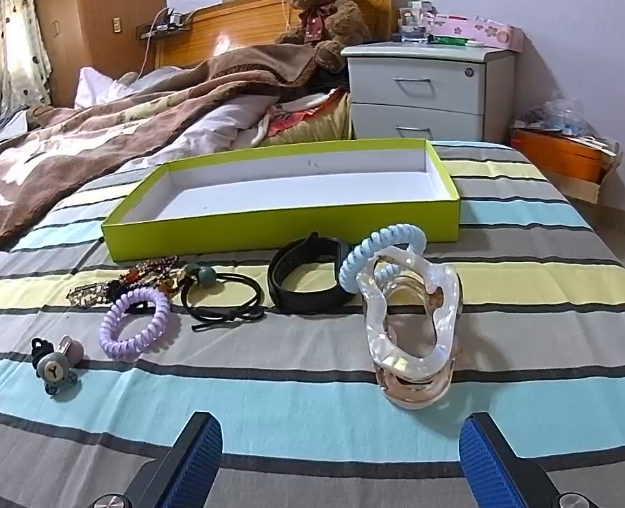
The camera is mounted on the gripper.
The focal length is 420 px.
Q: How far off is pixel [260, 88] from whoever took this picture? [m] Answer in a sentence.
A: From where the picture was taken, pixel [260, 88] is about 1.089 m away.
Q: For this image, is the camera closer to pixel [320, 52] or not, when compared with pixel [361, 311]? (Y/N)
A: N
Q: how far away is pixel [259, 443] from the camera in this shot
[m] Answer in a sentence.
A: The distance from the camera to pixel [259, 443] comes out to 0.172 m.
